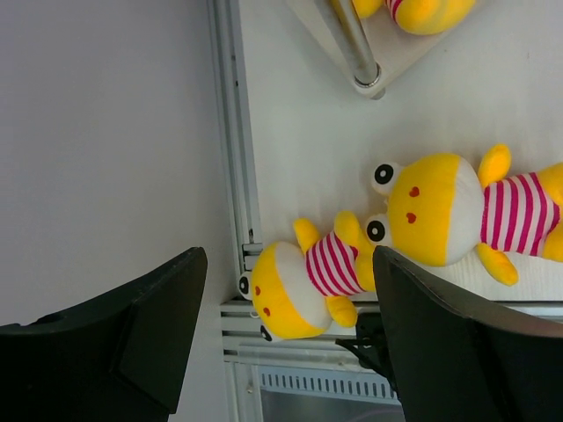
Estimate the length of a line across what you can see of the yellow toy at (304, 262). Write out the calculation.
True span ≈ 14.0 cm
Edge pixels: (294, 222), (322, 332)
Span in pixels = √((322 - 294)² + (332 - 222)²) = 114 px
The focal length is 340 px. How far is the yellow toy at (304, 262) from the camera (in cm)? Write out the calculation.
Depth = focal length × true span / span in pixels = 340 × 14.0 / 114 = 41.8 cm
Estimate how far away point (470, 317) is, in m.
0.073
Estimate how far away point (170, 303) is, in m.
0.106
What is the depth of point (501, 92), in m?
0.389
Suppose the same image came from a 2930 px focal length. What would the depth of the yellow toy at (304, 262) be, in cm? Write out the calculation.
Depth = focal length × true span / span in pixels = 2930 × 14.0 / 114 = 359.8 cm
